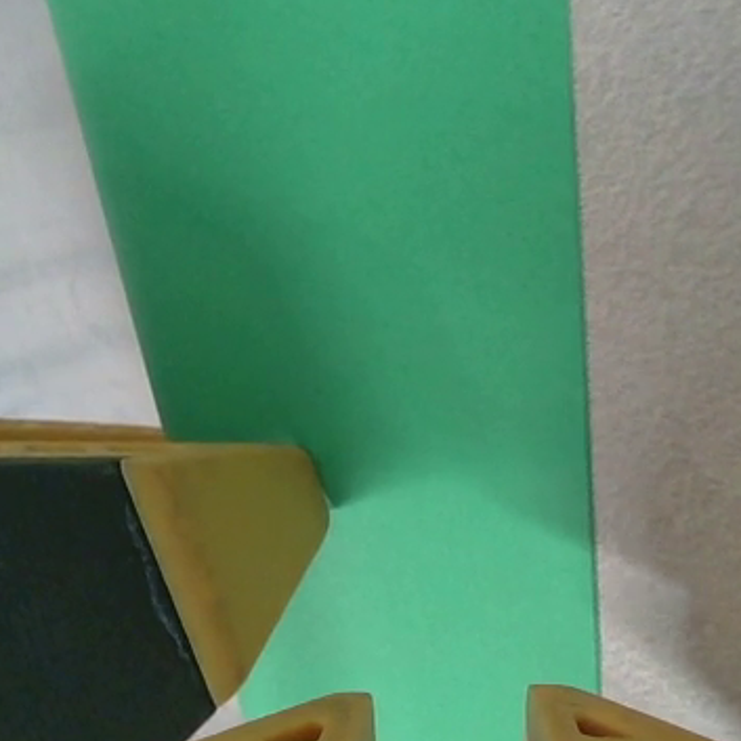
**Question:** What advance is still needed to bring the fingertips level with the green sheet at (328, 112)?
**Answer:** Around 0.048 metres

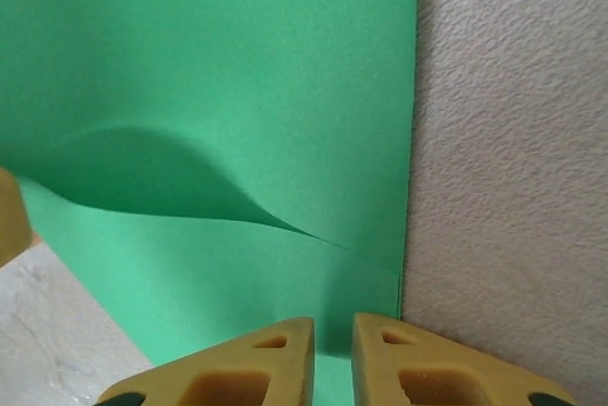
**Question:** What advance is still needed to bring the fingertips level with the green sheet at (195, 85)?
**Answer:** Around 0.020 metres

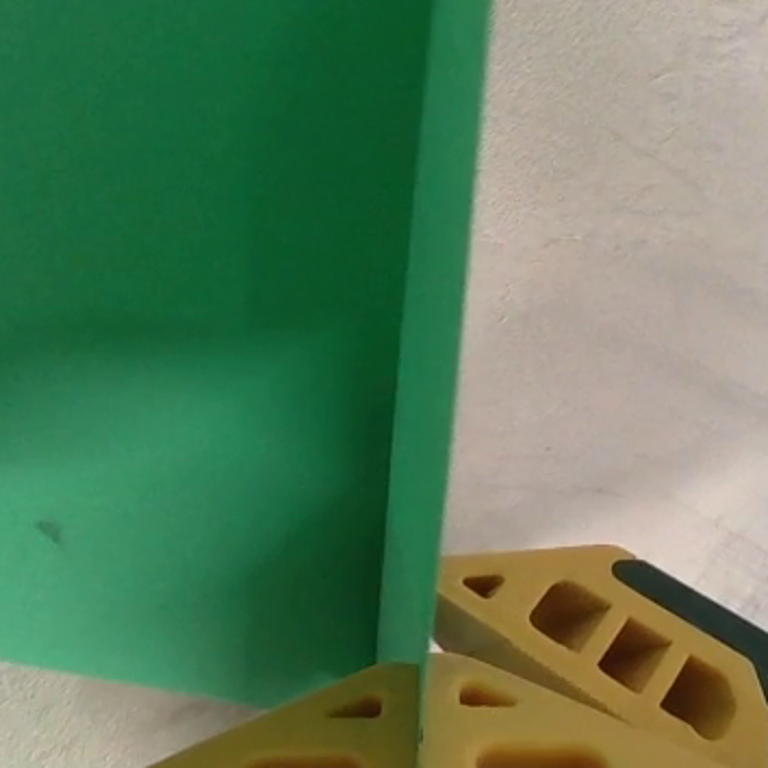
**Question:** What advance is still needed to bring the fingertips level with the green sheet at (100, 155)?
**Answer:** Around 0.025 metres

